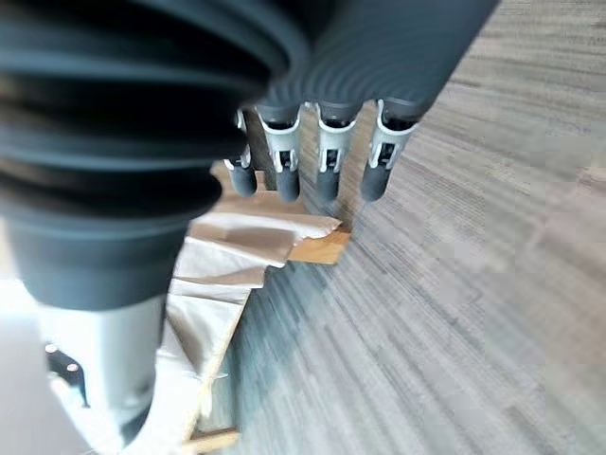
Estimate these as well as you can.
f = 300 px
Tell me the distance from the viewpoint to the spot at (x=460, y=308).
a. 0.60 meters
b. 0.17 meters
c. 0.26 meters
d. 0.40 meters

a

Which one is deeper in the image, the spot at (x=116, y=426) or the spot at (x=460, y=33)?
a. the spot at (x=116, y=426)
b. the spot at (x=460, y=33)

a

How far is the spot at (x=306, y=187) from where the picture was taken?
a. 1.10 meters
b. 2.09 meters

a

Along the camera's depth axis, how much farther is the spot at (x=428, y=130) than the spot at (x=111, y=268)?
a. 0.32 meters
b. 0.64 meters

b

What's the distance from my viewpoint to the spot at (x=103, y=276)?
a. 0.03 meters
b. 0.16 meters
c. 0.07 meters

c

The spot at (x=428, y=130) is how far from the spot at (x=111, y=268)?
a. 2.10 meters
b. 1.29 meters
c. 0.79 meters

c

